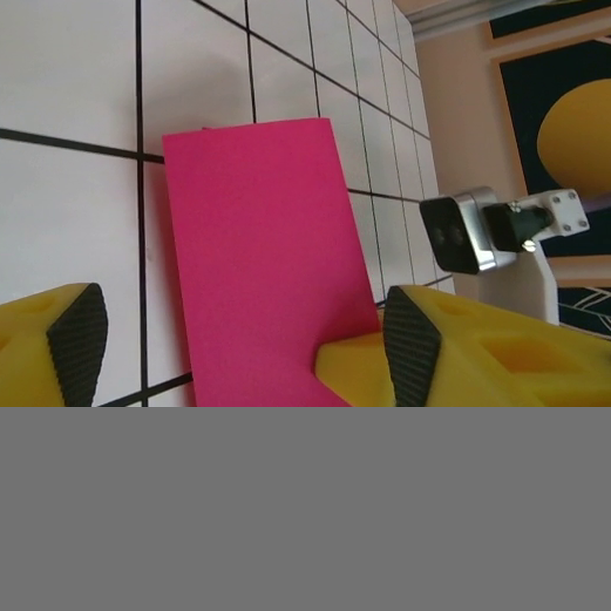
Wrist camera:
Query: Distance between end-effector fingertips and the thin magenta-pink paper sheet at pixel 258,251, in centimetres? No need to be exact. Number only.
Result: 13
